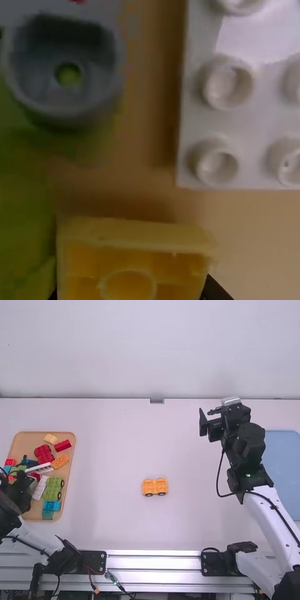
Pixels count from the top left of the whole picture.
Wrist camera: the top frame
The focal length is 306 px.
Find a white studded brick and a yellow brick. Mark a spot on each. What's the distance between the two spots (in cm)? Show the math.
White studded brick: at (262, 94), depth ≈ 5.8 cm
Yellow brick: at (127, 288), depth ≈ 6.7 cm
Difference across the image ≈ 4.8 cm
Depth difference = 6.7 - 5.8 = 0.9 cm
Distance = √(difference across the image² + depth difference²) = √(4.8² + 0.9²) = 4.9 cm
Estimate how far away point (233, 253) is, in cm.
9.2
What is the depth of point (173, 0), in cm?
6.1
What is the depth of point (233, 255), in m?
0.09
